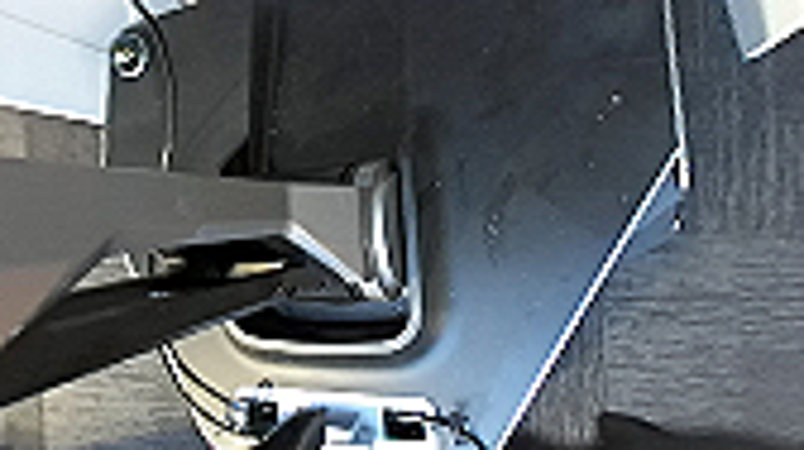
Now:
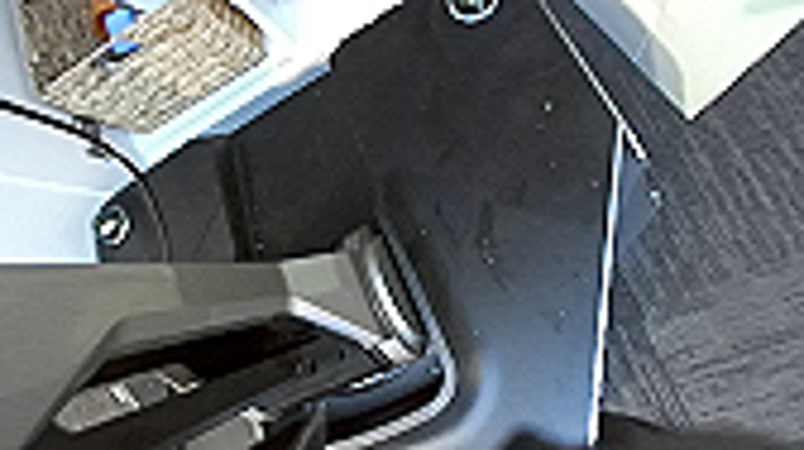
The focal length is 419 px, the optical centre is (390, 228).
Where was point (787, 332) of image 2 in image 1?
[726, 378]
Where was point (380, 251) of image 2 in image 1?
[390, 191]
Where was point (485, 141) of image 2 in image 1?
[537, 113]
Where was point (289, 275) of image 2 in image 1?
[294, 199]
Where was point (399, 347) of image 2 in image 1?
[376, 287]
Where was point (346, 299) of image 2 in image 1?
[342, 235]
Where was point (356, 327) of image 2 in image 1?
[342, 264]
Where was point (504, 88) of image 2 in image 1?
[580, 63]
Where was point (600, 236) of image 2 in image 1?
[604, 255]
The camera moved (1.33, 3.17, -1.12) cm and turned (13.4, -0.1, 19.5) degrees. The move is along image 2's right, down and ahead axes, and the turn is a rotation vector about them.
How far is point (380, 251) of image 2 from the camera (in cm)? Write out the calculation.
Match in image 1: (390, 191)
Lens distortion: small
Without the rotation = (390, 191) rotated by (-13.4, 0.1, -19.5) degrees = (395, 290)
Parallax in y = 290 - 251 = 39 px
Pixels from centre = 290 - 228 = 62 px
Depth = (focal length × move down - pixels from centre × move ahead) / parallax = (419 × 3.17 - 62 × (-1.12)) / 39 = (1328.23 - (-69.44)) / 39 = 1397.67 / 39 = 35.8 cm
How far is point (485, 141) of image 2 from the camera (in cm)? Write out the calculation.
Match in image 1: (537, 113)
Lens distortion: small
Without the rotation = (537, 113) rotated by (-13.4, 0.1, -19.5) degrees = (502, 172)
Parallax in y = 172 - 141 = 31 px
Pixels from centre = 172 - 228 = -56 px
Depth = (focal length × move down - pixels from centre × move ahead) / parallax = (419 × 3.17 - (-56) × (-1.12)) / 31 = (1328.23 - 62.72) / 31 = 1265.51 / 31 = 40.8 cm
